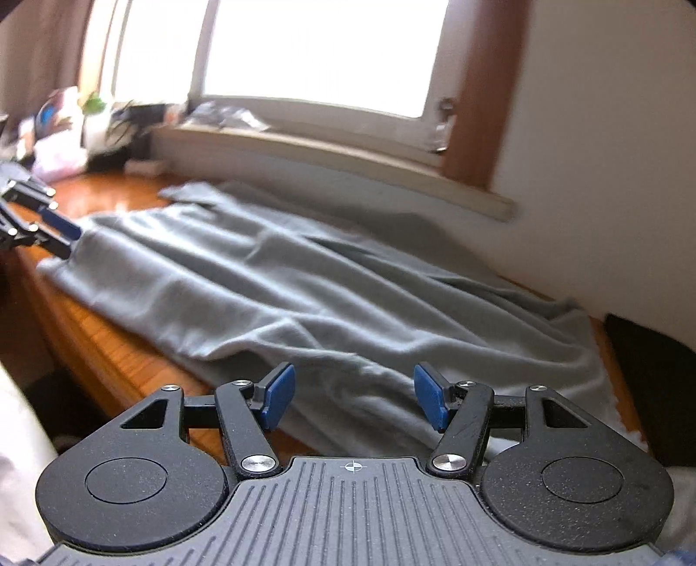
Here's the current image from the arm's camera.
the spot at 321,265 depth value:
34.4 centimeters
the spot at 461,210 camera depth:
46.2 centimeters
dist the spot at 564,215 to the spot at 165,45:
119.3 centimeters
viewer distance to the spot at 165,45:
70.7 centimeters
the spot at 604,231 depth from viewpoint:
37.4 centimeters
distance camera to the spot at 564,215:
39.5 centimeters
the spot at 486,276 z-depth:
42.5 centimeters
